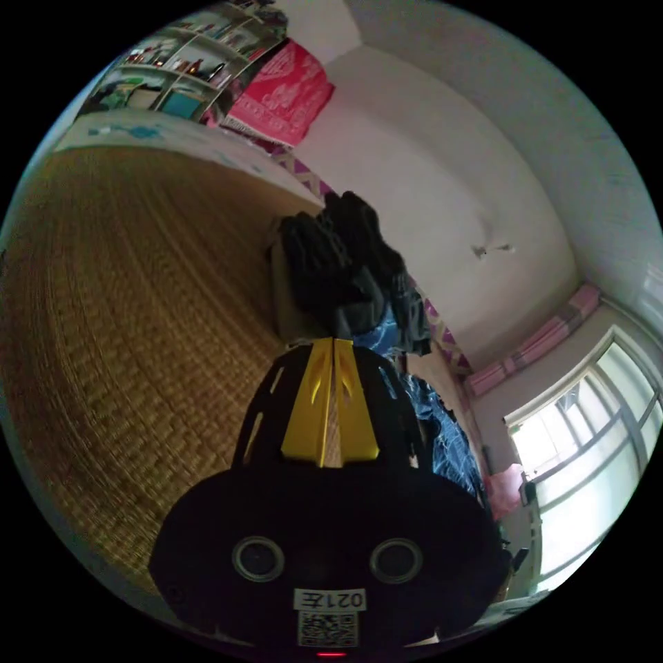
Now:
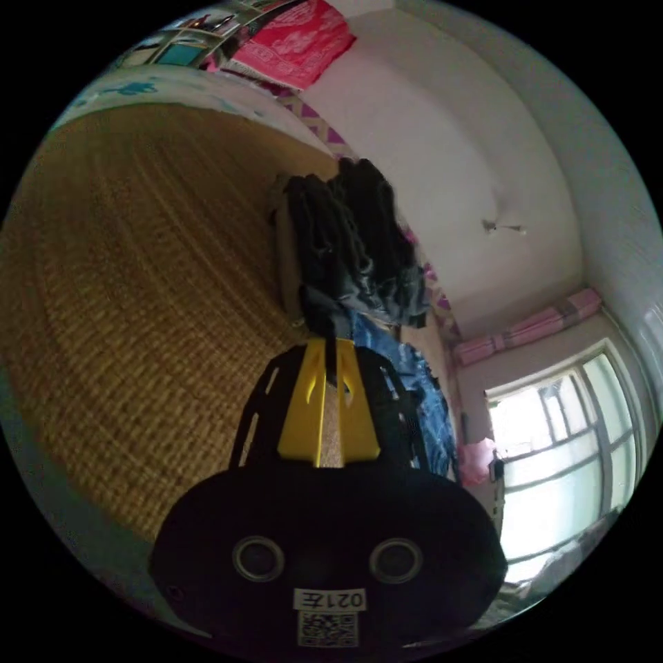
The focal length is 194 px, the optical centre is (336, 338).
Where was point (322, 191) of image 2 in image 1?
moved
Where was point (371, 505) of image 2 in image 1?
on the gripper
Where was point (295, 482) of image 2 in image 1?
on the gripper
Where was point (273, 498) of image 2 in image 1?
on the gripper
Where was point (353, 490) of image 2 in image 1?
on the gripper
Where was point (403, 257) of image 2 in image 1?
moved
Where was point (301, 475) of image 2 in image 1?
on the gripper
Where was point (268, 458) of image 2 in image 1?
on the gripper
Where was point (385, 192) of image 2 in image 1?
moved
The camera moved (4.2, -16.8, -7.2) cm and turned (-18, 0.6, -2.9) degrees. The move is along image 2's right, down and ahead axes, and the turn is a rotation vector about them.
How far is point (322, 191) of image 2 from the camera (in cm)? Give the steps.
In image 1: it moved, so can't triangulate
Estimated depth: about 28.7 cm
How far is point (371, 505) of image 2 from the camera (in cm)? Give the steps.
In image 1: it moves with the camera, so can't triangulate
Estimated depth: about 4.1 cm
